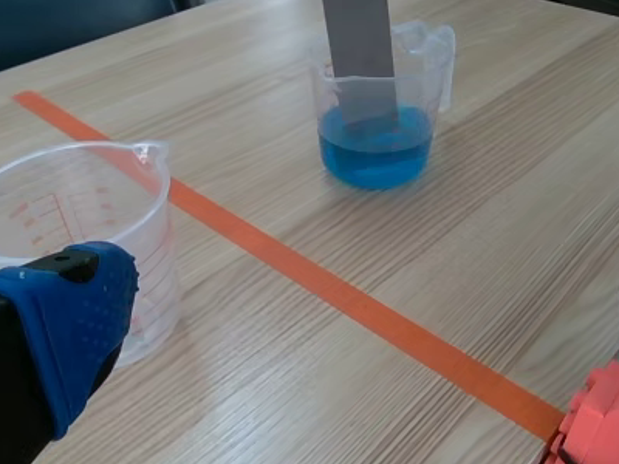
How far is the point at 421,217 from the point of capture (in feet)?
1.324

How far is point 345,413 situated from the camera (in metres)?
0.280

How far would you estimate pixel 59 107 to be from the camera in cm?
55.7

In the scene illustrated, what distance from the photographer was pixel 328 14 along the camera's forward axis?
0.398m

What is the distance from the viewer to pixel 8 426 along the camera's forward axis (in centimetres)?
8.0

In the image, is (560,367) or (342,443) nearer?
(342,443)

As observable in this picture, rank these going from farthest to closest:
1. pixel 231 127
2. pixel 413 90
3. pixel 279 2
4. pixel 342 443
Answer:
pixel 279 2 → pixel 231 127 → pixel 413 90 → pixel 342 443

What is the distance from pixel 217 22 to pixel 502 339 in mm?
548

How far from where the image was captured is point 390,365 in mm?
302

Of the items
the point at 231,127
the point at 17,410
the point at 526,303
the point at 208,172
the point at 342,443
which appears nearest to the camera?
the point at 17,410

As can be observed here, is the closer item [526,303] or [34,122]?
[526,303]

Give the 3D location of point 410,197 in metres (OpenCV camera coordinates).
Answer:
(0.070, -0.024, 0.423)

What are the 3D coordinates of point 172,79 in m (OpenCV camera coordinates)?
(-0.131, -0.145, 0.598)

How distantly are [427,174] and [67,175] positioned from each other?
0.818ft

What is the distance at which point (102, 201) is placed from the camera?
31.3 cm

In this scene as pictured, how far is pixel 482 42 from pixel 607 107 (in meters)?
0.174

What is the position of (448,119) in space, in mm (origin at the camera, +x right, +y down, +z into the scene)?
(116, -93, 515)

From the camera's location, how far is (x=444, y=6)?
749 millimetres

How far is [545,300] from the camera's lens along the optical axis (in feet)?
1.102

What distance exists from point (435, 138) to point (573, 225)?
0.457ft

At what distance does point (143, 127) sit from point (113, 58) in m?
0.168

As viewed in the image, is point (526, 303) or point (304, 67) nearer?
point (526, 303)

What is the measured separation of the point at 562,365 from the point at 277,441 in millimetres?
147
